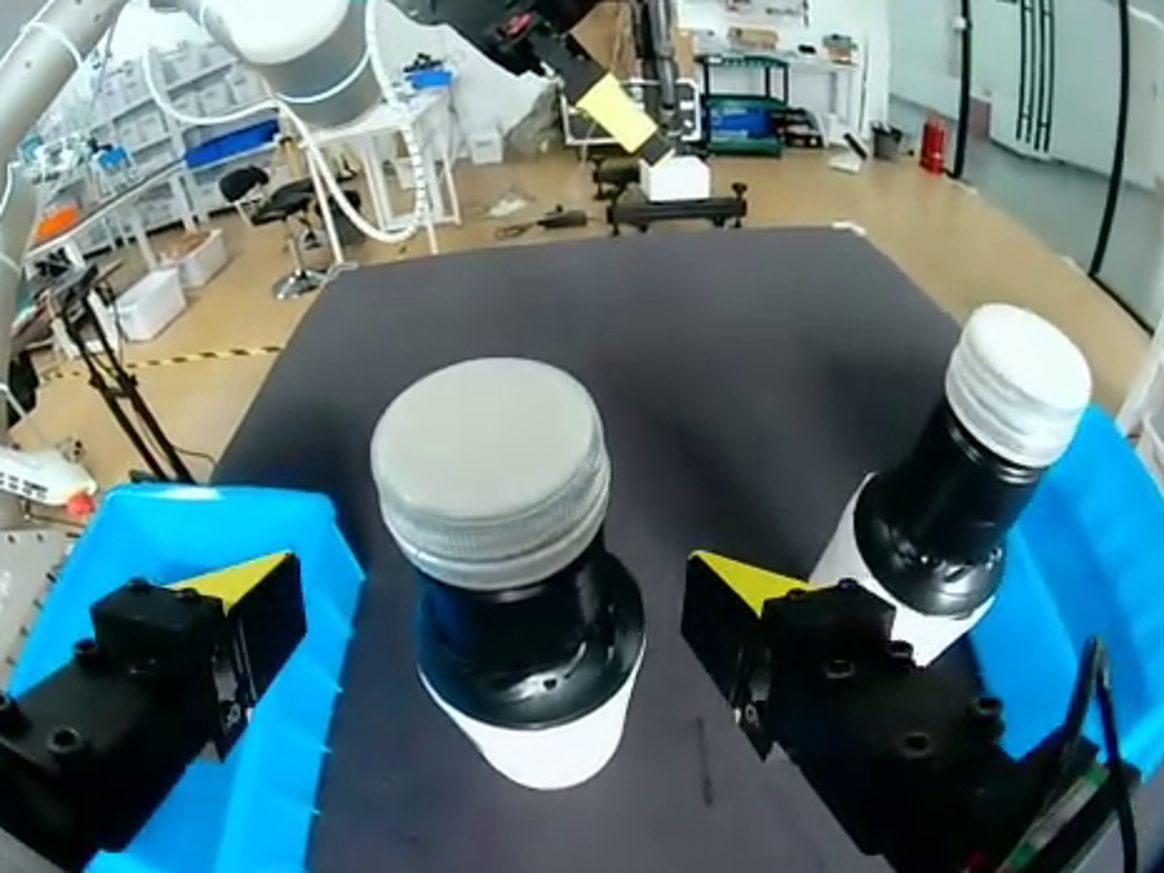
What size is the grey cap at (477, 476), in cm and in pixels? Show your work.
Actual size ≈ 3.6 cm
Opposite edges: (381, 497), (604, 450)
Apparent size = √((604 - 381)² + (497 - 450)²) = 228 px
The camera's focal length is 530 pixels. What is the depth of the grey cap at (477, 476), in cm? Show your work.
Distance from the camera = focal length × actual size / apparent size = 530 × 3.6 / 228 = 8.4 cm
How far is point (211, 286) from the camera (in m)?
2.64
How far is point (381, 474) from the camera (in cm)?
8.2
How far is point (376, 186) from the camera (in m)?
2.67
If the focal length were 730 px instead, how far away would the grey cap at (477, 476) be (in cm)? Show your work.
Distance from the camera = focal length × actual size / apparent size = 730 × 3.6 / 228 = 11.5 cm
